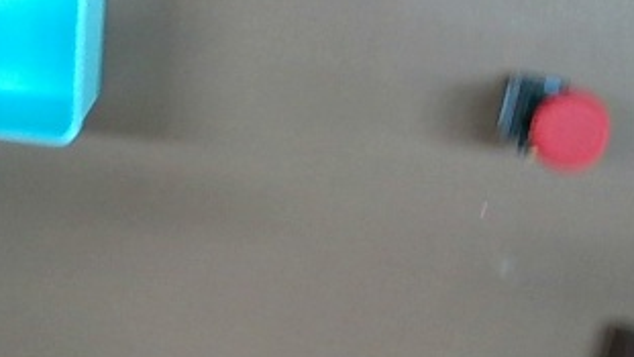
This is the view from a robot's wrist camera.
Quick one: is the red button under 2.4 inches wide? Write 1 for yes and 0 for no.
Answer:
1
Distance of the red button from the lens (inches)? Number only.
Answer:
14.9
